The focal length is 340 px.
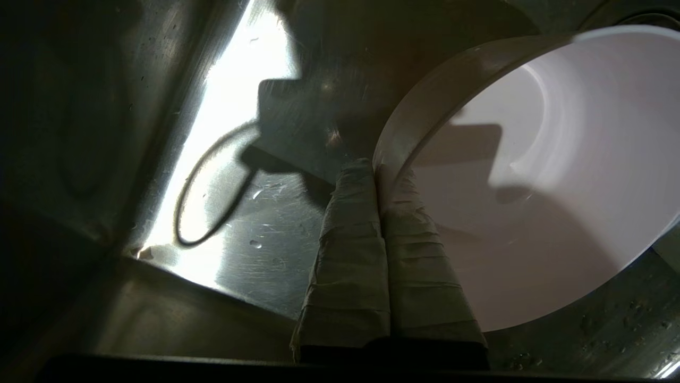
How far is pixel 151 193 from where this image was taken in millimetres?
235

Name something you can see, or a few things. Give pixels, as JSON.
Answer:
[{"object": "pale pink bowl", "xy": [557, 212]}]

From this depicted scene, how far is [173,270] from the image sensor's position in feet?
0.831

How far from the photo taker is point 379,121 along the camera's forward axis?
0.226 meters

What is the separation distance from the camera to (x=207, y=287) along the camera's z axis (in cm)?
26.0

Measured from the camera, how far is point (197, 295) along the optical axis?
262 mm

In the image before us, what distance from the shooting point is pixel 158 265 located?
0.824ft

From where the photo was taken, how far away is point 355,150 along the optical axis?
0.764ft
